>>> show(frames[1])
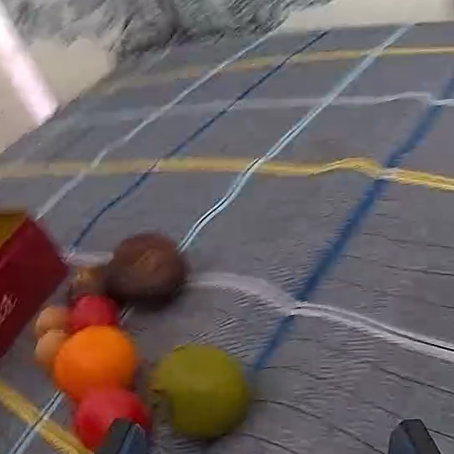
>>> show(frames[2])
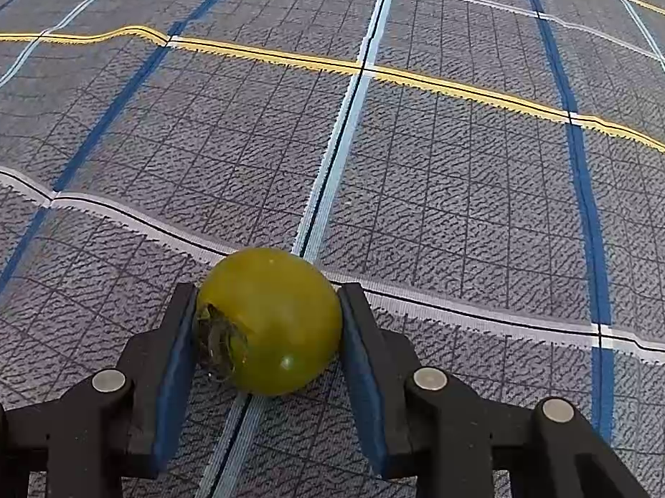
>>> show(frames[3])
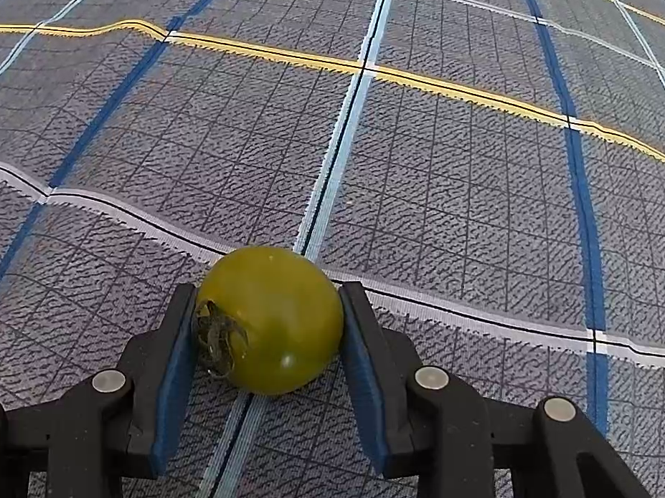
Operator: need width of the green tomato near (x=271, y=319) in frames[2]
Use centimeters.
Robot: Close to 3.7 cm.
